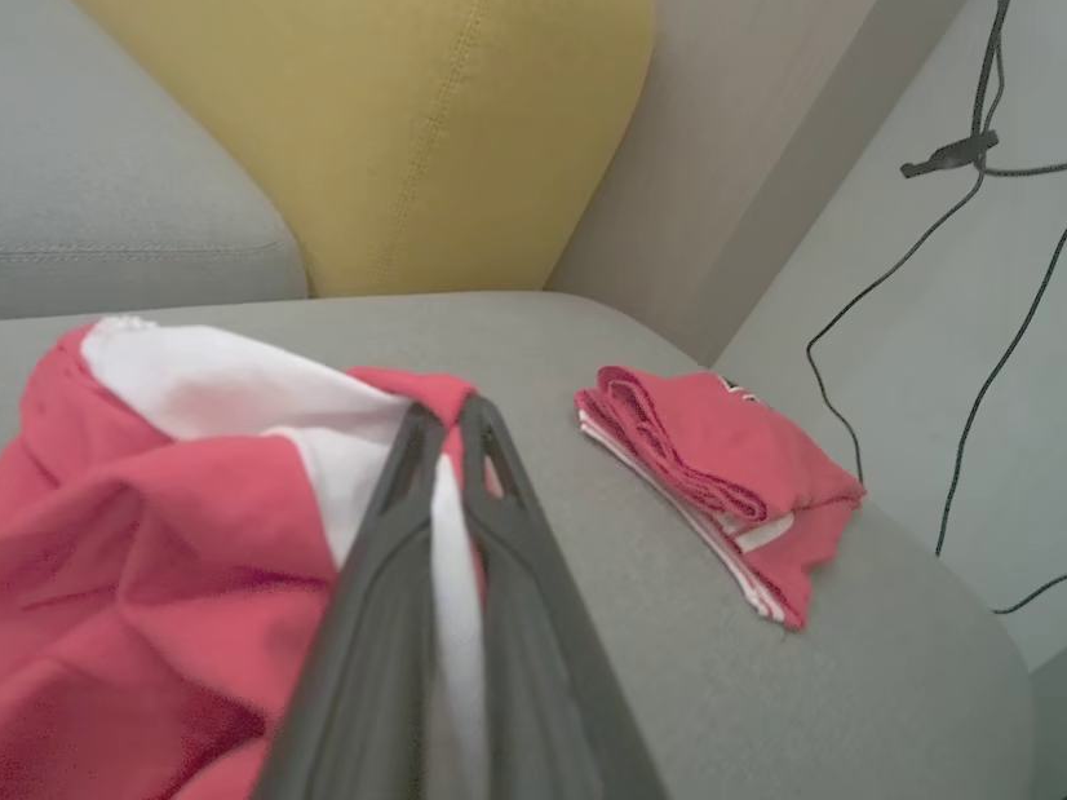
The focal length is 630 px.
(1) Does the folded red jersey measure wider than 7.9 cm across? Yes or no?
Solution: yes
